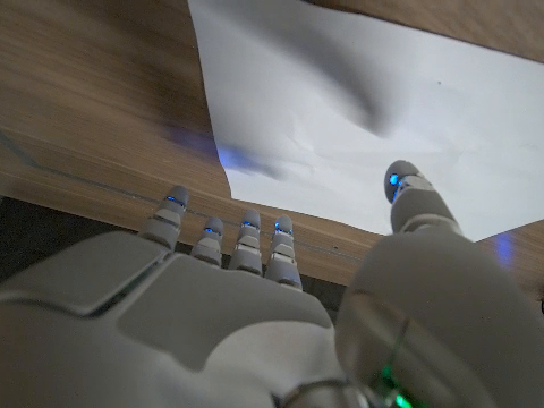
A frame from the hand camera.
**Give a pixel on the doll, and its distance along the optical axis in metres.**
Doll not found.

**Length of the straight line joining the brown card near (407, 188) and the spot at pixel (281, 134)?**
Not visible.

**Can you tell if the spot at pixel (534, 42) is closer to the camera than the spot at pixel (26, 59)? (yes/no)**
Yes.

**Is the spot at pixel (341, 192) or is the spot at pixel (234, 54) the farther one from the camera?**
The spot at pixel (341, 192).

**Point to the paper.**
(459, 125)

